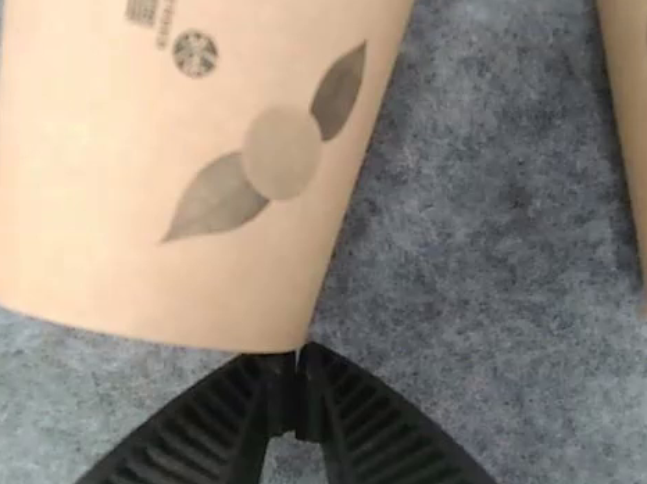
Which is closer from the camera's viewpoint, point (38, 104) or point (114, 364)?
point (38, 104)

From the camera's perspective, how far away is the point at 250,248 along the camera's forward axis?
0.093 metres

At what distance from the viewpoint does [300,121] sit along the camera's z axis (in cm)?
9.1

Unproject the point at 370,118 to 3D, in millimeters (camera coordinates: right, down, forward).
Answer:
(8, -20, 103)

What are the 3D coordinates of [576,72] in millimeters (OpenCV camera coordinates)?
(59, -39, 147)

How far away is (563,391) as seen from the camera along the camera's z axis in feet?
0.460

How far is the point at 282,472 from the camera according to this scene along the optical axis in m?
0.133

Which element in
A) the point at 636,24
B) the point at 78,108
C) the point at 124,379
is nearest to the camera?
the point at 78,108

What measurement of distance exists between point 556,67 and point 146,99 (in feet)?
0.334

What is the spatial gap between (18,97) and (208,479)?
0.060m

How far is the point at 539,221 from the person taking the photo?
0.144 m

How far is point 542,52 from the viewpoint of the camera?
0.483ft

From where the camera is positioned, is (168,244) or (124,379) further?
(124,379)

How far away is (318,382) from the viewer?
11.3 centimetres

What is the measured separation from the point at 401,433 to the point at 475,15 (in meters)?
0.098

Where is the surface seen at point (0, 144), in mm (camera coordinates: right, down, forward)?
(-48, -14, 94)

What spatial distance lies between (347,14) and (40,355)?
9.6cm

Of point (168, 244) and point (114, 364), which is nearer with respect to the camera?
point (168, 244)

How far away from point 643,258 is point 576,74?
1.94 inches

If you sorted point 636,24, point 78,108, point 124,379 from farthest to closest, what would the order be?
1. point 124,379
2. point 636,24
3. point 78,108

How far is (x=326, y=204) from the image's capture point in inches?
3.95

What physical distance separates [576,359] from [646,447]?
2.4cm

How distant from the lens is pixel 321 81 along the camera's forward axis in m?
0.092
